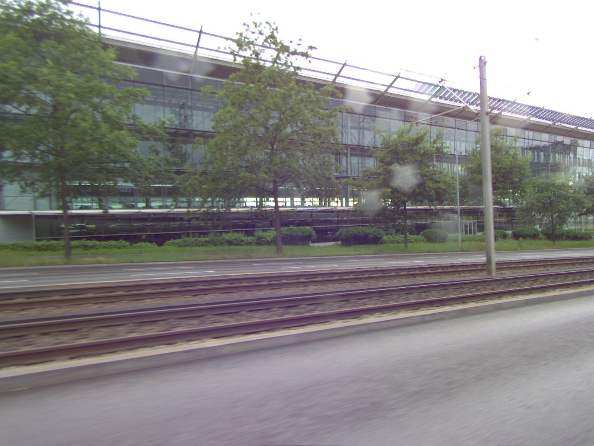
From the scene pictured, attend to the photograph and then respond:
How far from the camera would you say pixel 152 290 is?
26.9ft

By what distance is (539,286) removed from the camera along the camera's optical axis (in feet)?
31.4

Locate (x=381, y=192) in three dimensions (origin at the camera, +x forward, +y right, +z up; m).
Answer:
(27.49, 6.40, 2.23)

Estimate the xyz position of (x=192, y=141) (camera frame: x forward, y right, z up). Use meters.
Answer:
(25.38, -7.19, 5.38)

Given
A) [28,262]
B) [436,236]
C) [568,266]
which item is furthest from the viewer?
[436,236]

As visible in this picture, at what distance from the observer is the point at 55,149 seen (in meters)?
20.8

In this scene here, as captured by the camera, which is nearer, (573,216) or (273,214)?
(273,214)

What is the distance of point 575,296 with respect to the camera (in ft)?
26.0

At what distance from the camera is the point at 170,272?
12820 millimetres

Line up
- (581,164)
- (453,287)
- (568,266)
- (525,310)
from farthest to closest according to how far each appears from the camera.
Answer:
(581,164) → (568,266) → (453,287) → (525,310)

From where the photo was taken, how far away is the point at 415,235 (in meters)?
40.4

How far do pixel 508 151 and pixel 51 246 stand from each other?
1495 inches

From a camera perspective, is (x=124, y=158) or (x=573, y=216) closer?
(x=124, y=158)

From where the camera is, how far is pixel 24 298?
26.6 ft

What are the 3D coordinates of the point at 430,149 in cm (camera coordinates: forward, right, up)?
(2712, 994, 528)

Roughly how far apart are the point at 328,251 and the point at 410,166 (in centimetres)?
893

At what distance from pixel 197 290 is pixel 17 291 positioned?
389 cm

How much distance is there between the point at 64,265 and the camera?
1706 cm

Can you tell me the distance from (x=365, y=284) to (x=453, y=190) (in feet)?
80.3

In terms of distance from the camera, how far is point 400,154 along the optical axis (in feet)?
93.0

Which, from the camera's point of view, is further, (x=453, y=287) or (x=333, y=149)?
(x=333, y=149)

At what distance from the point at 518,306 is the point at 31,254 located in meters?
24.1

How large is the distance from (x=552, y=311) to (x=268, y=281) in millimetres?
6194
